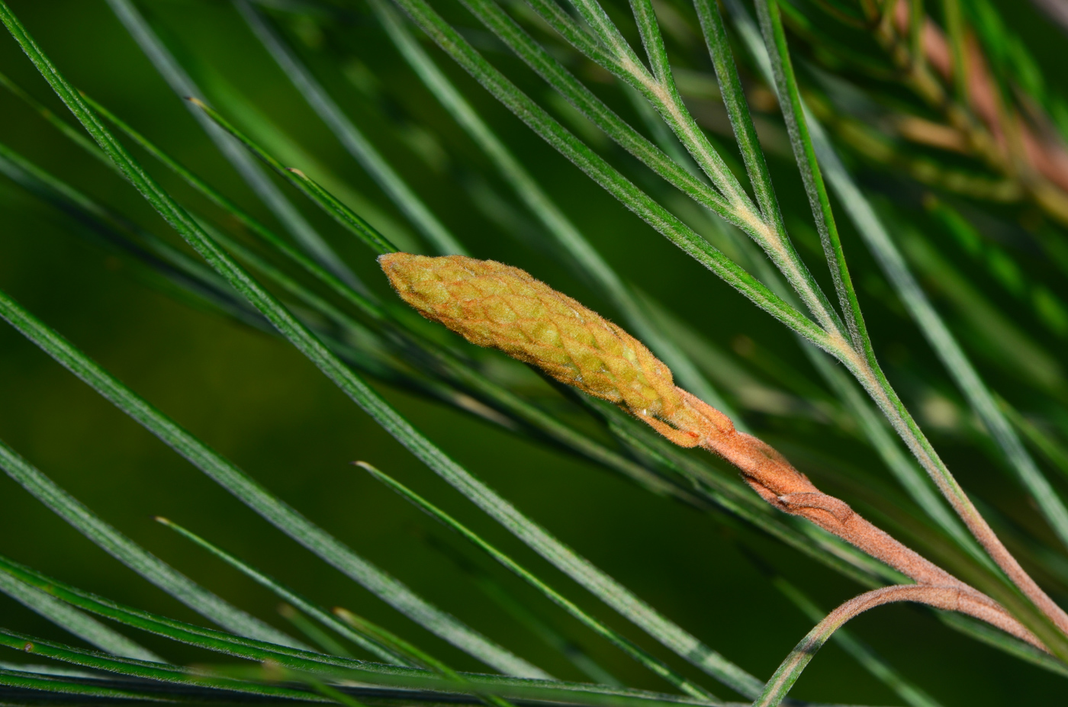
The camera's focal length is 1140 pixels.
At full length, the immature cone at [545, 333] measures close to 1.2 inches.
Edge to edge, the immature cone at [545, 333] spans 0.2 inches.
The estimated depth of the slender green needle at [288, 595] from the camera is 4.1 inches.
